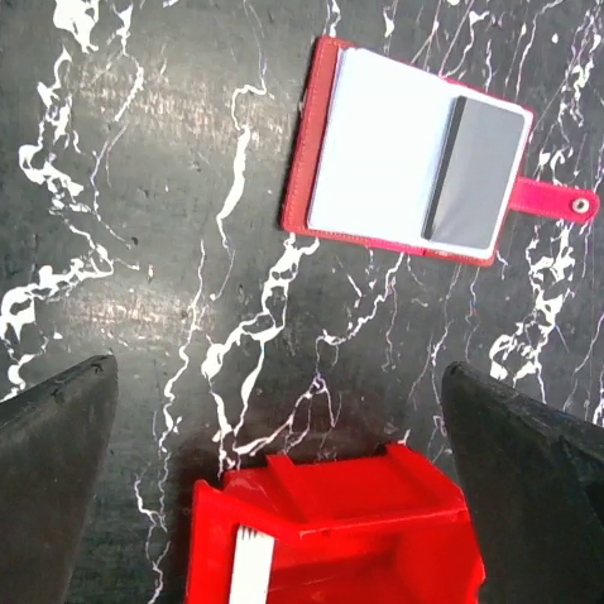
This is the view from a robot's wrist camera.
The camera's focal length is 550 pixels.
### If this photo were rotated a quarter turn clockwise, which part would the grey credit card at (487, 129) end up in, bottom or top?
bottom

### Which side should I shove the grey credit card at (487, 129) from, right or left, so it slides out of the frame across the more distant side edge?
right

